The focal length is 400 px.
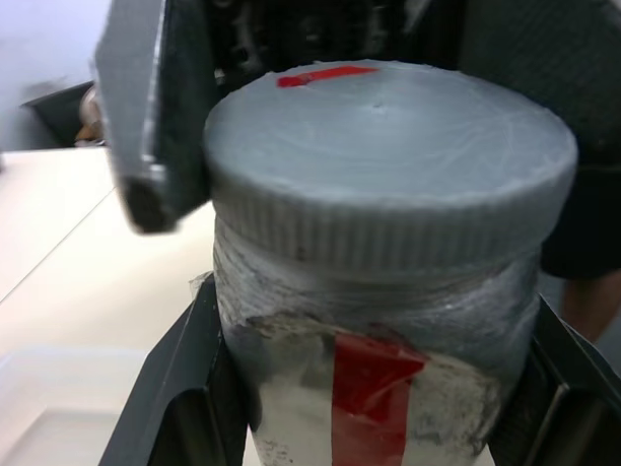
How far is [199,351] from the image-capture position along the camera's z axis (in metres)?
0.06

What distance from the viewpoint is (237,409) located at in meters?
0.07

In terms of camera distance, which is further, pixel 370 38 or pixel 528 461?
pixel 370 38

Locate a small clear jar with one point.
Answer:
(388, 399)

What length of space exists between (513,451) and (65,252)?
1.608 feet

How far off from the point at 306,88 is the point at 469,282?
0.04 m

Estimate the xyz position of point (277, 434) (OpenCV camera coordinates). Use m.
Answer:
(-0.006, 0.034, 0.067)

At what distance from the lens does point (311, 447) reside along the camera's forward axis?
0.07 m

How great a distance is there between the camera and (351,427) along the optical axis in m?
0.06

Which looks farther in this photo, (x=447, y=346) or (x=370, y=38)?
(x=370, y=38)

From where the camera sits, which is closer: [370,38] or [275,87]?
[275,87]

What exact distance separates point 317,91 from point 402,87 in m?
0.01

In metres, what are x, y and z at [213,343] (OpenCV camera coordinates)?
(-0.016, 0.018, 0.063)

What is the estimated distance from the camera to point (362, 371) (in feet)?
0.18

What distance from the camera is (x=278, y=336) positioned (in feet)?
0.18

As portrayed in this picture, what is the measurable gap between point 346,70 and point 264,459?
74 millimetres

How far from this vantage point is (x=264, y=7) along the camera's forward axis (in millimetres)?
84

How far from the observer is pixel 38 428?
0.803 feet

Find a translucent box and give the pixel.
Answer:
(53, 412)
